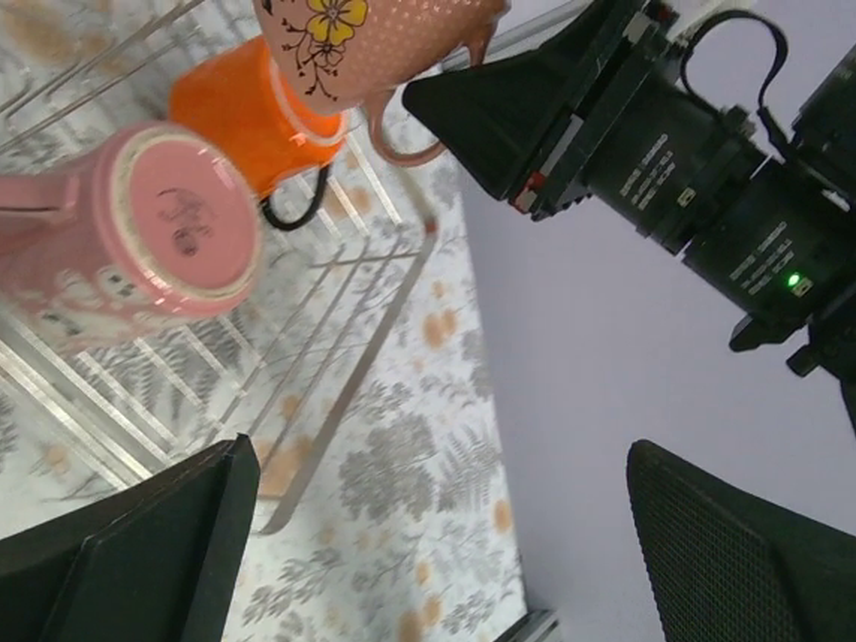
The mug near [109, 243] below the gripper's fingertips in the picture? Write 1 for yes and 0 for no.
0
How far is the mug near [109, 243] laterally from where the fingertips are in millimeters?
left: 128 mm
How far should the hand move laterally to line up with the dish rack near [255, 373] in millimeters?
left: 141 mm
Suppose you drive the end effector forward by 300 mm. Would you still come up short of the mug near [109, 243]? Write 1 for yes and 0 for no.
0
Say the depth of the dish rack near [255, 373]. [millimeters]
481 mm
